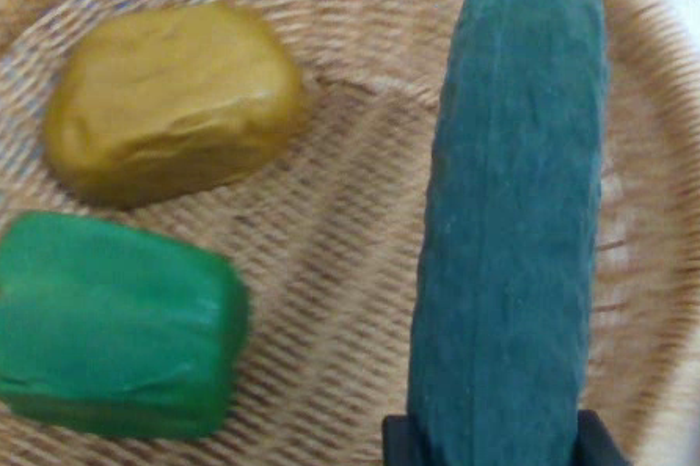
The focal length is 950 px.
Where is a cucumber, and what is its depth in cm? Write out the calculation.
Position in the image: (509, 283)
Opposite edges: (418, 289), (590, 299)
Apparent size = sqrt((590 - 418)**2 + (299 - 289)**2) = 172 px
Actual size ~ 3.2 cm
Distance = focal length * actual size / apparent size = 950 * 3.2 / 172 = 17.7 cm
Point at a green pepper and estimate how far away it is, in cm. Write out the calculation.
Position in the image: (112, 345)
Opposite edges: (88, 432), (137, 229)
Apparent size = sqrt((137 - 88)**2 + (432 - 229)**2) = 209 px
Actual size ~ 7.0 cm
Distance = focal length * actual size / apparent size = 950 * 7.0 / 209 = 31.8 cm
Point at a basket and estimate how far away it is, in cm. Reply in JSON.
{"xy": [306, 455], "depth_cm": 33.5}
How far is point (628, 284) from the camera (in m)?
0.331
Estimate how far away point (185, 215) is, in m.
0.366
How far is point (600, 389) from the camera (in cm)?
32.6
